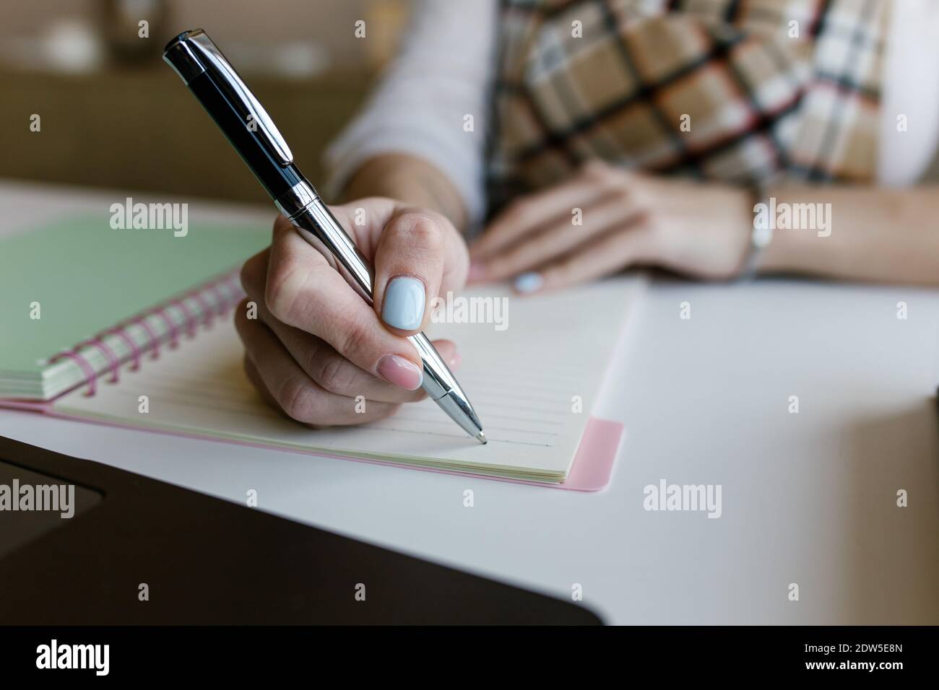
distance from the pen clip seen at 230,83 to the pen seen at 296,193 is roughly 34 mm
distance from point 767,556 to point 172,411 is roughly 175 mm
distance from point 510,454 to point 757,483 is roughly 68 mm
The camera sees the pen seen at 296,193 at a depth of 336 mm.
